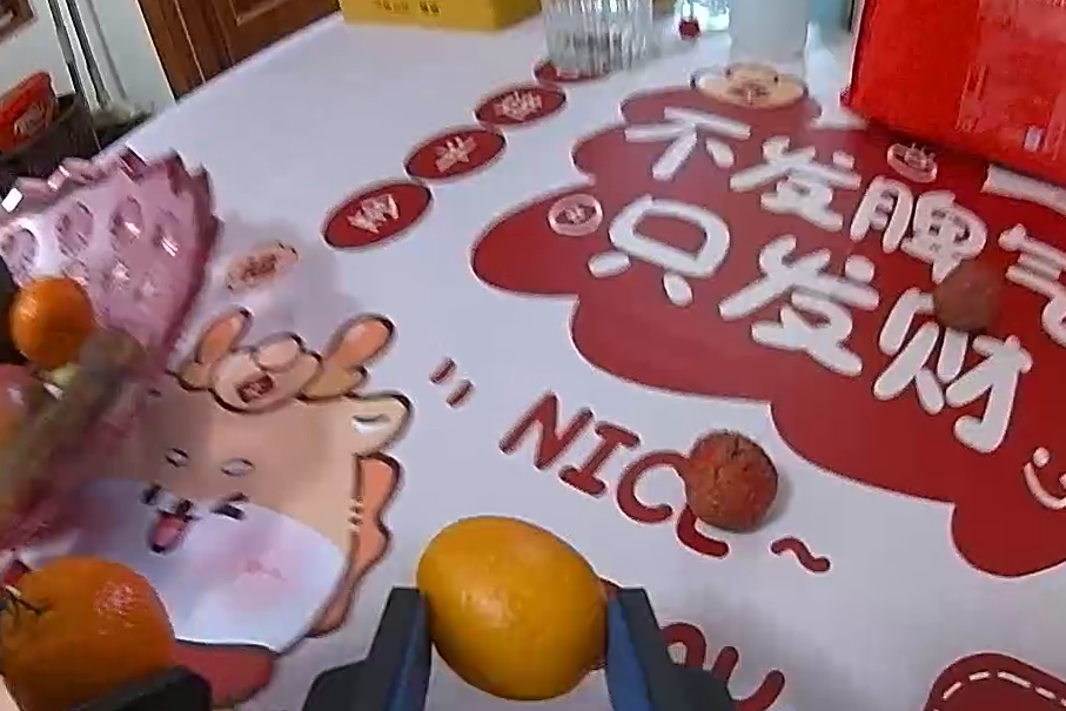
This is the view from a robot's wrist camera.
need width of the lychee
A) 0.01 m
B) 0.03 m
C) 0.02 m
B) 0.03 m

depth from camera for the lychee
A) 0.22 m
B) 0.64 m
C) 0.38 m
A) 0.22 m

